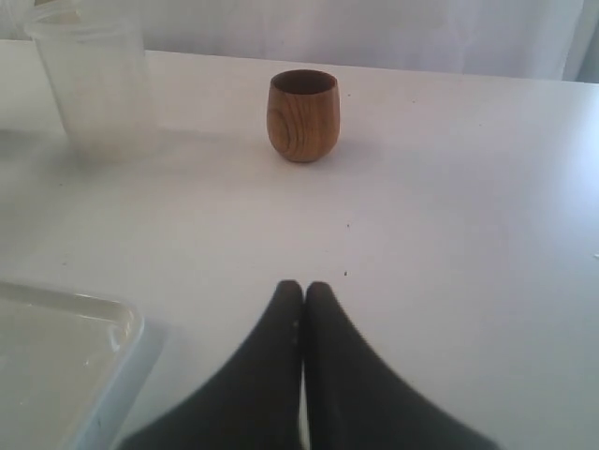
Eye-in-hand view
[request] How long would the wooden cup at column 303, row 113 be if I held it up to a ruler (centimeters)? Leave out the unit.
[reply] 10.8
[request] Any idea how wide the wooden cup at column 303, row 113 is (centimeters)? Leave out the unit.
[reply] 7.7
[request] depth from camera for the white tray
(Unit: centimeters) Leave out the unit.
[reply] 29.7
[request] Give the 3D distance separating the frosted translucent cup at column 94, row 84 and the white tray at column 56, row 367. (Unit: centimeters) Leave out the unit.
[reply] 28.4
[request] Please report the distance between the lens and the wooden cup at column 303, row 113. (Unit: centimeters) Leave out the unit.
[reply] 47.0
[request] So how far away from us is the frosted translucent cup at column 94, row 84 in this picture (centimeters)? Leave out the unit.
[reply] 46.6
